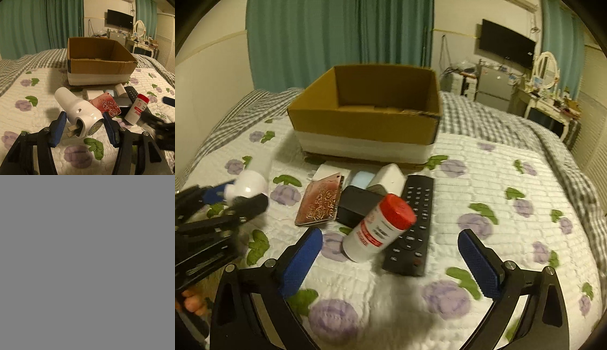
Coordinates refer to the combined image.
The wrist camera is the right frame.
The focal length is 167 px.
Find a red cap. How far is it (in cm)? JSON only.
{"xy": [397, 212], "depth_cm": 13.8}
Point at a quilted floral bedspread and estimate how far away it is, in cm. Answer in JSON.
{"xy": [499, 216], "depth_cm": 19.7}
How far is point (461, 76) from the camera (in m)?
1.290
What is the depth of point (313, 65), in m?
1.049
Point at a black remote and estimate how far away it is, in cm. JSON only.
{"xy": [418, 237], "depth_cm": 16.5}
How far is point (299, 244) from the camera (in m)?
0.078
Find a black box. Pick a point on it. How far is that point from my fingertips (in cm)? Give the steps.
Where the fingertips would meet: pixel (392, 226), depth ≈ 12.9 cm
Black box: pixel (356, 205), depth ≈ 19.3 cm
Ahead = object depth − fingertip depth = 19.3 − 12.9 = 6.4 cm
Right of the fingertips ≈ -4.2 cm
Down from the fingertips ≈ -0.8 cm
Straight-line distance = √(ahead² + right² + down²) = √(6.4² + (-4.2)² + (-0.8)²) = 7.7 cm
